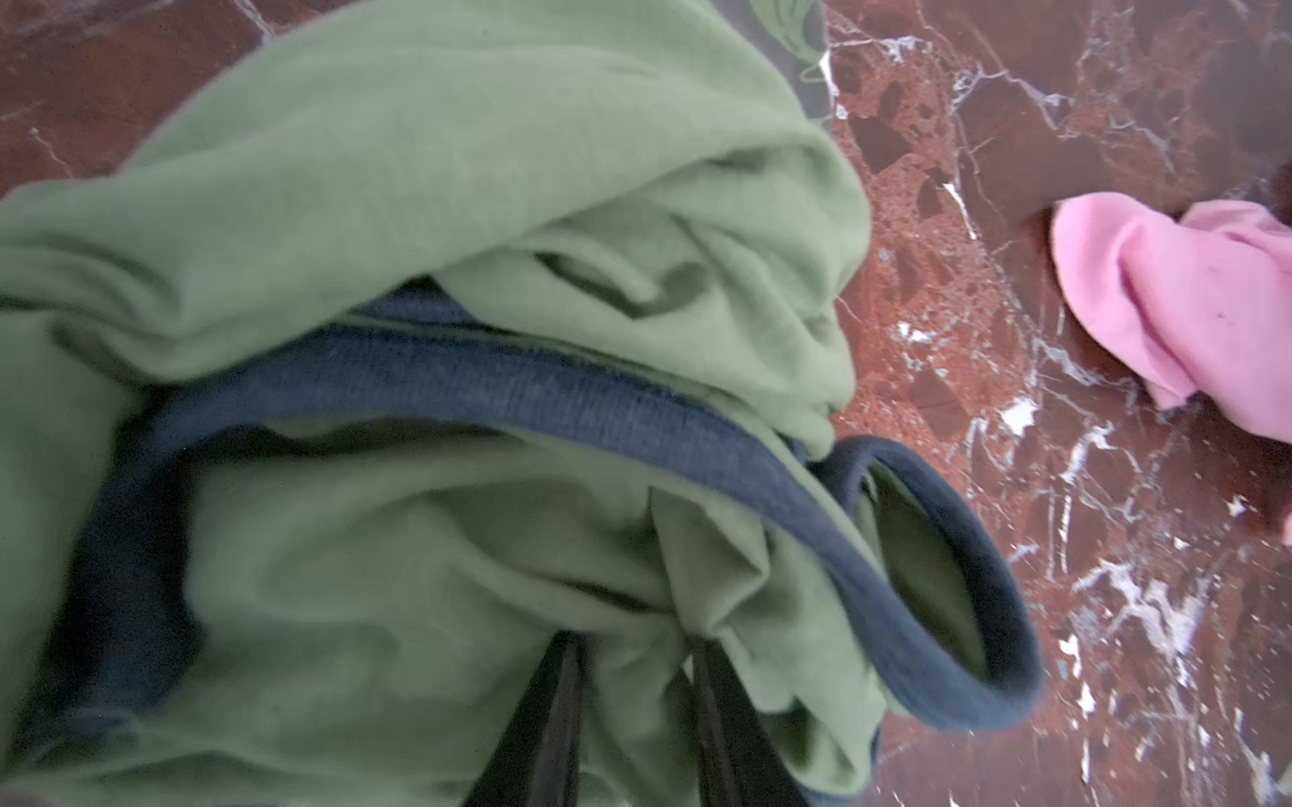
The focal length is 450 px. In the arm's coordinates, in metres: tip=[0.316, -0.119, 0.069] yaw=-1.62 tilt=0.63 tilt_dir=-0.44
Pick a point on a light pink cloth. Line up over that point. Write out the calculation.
Light pink cloth: pixel (1177, 292)
Going straight down, the gripper lands at: (639, 663)
Gap right in the image ≈ 0.268 m
Gap up in the image ≈ 0.110 m
Image right, in the arm's axes = (cos(yaw), sin(yaw)) = (cos(-1.62), sin(-1.62)) = (-0.049, -0.999)
Image up, in the arm's axes = (-sin(yaw), cos(yaw)) = (0.999, -0.049)
Move = gap right × image right + gap up × image up = 0.268 × (-0.049, -0.999) + 0.110 × (0.999, -0.049) = (0.097, -0.273) m
New position = tip + move = (0.316, -0.119) + (0.097, -0.273) = (0.413, -0.392) m
Length of the move = √(0.097² + (-0.273)²) = 0.290 m
Lined up before the move (within 0.02 m)? 0.290 ≥ 0.02, so no
